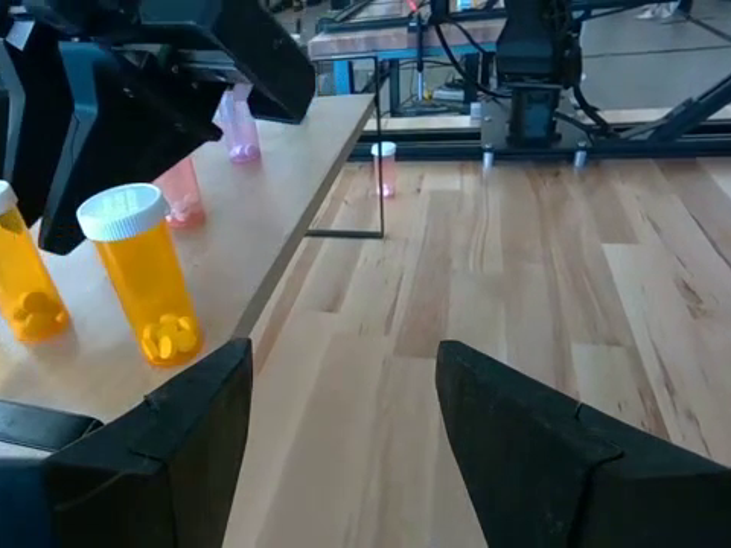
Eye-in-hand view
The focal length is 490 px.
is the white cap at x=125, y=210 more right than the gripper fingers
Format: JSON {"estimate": false}
